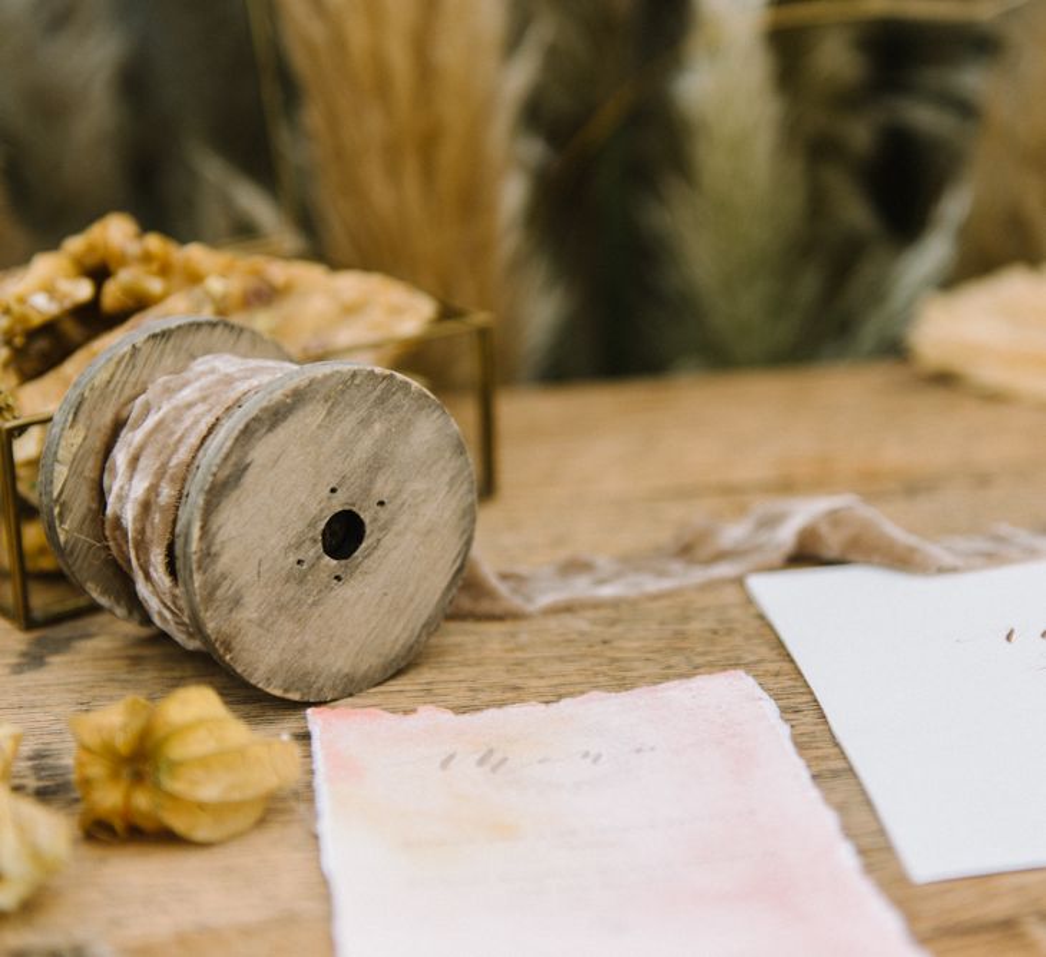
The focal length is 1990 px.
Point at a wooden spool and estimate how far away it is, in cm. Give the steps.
Position in the image: (281, 512)
Edge pixels: (53, 421), (457, 580)
Apparent size = √((457 - 53)² + (580 - 421)²) = 434 px
Physical size ≈ 8.5 cm
Depth = focal length × physical size / apparent size = 1990 × 8.5 / 434 = 39.0 cm
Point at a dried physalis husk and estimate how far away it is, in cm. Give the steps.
Position in the image: (175, 768)
Edge pixels: (78, 762), (295, 774)
Apparent size = √((295 - 78)² + (774 - 762)²) = 217 px
Physical size ≈ 3.9 cm
Depth = focal length × physical size / apparent size = 1990 × 3.9 / 217 = 35.8 cm
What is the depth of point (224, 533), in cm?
36.9
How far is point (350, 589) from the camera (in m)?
0.39
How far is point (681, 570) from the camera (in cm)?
46.3
